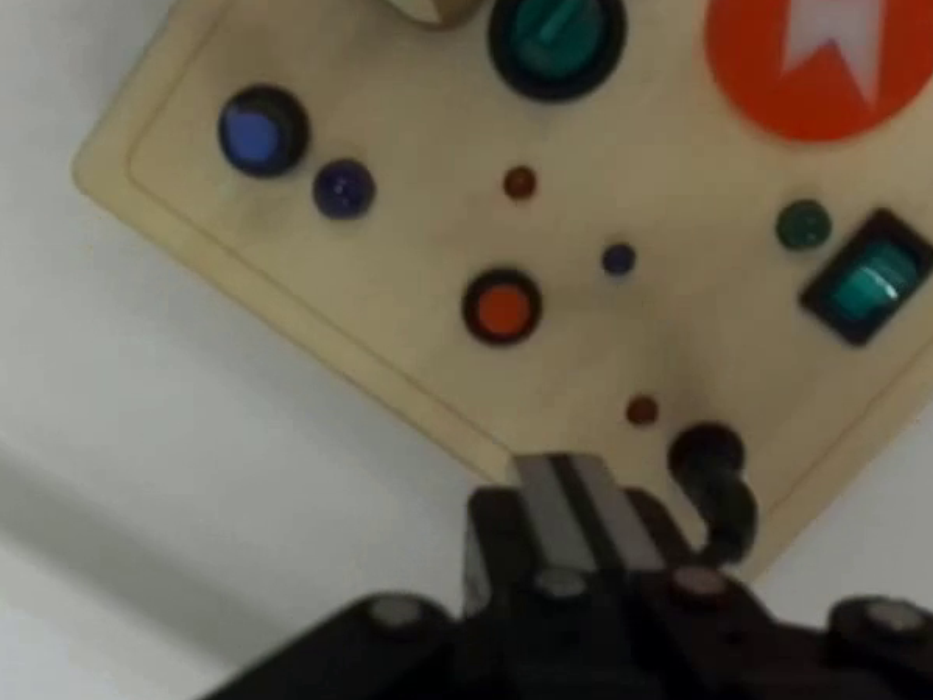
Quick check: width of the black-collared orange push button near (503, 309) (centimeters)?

1.4 cm, roughly.

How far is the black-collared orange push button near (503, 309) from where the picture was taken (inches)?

7.8 in.

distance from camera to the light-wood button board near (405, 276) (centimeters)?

Roughly 20.3 cm from the viewpoint.

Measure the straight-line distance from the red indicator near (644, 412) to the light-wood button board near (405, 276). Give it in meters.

About 0.050 m apart.

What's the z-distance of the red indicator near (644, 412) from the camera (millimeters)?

Maybe 208 mm.

